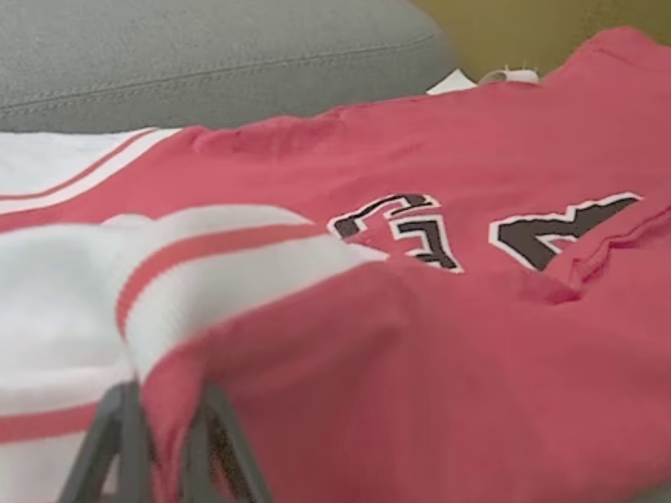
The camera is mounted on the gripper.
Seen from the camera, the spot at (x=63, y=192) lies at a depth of 11 inches.
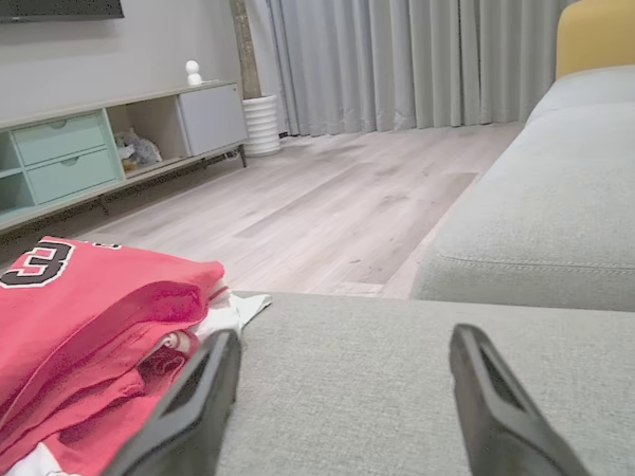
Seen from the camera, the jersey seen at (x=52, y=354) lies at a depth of 12 inches.
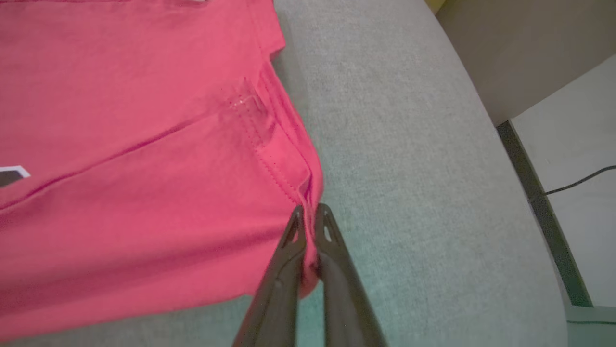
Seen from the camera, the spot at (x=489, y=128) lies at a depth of 8 inches.
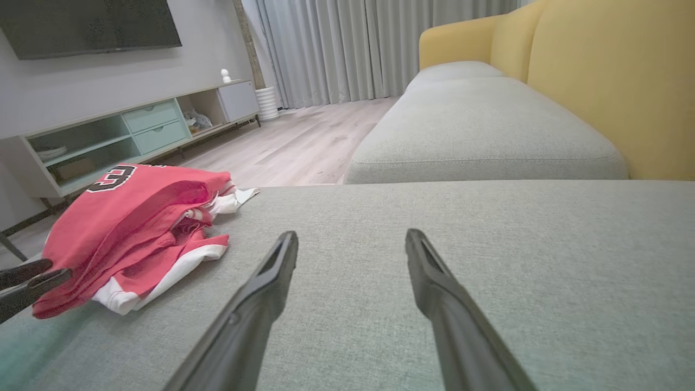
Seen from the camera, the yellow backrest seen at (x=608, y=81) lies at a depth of 23 inches.
